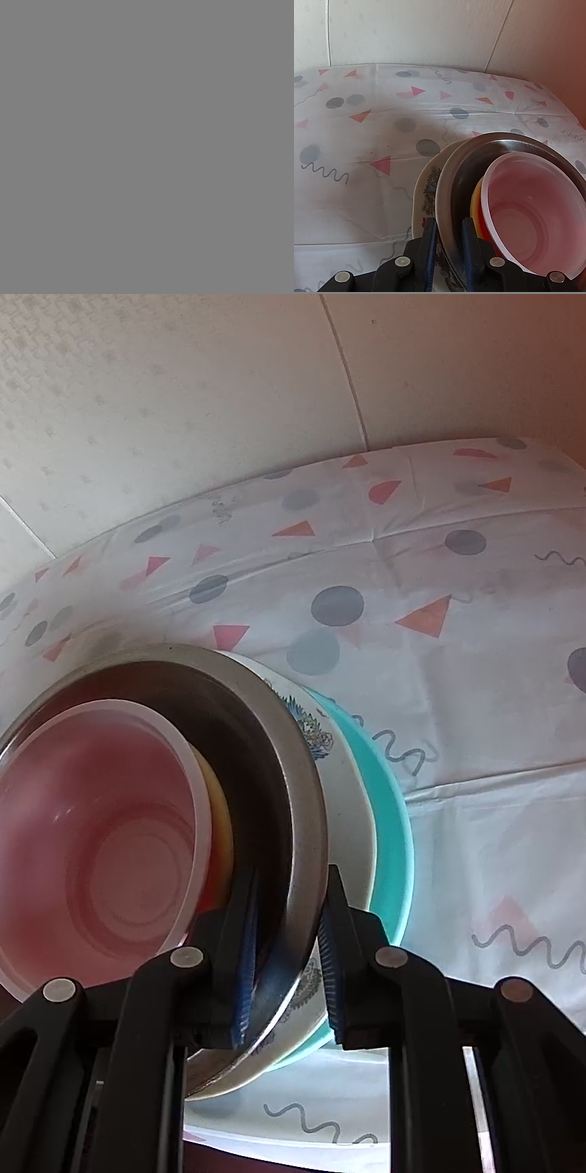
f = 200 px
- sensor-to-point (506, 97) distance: 15.4 inches
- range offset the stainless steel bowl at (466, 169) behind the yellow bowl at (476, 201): 0.9 inches
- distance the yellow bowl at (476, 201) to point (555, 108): 16.1 inches
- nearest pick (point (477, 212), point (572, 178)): point (477, 212)
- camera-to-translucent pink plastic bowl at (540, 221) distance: 6.7 inches
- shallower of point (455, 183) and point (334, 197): point (455, 183)
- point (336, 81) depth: 12.6 inches
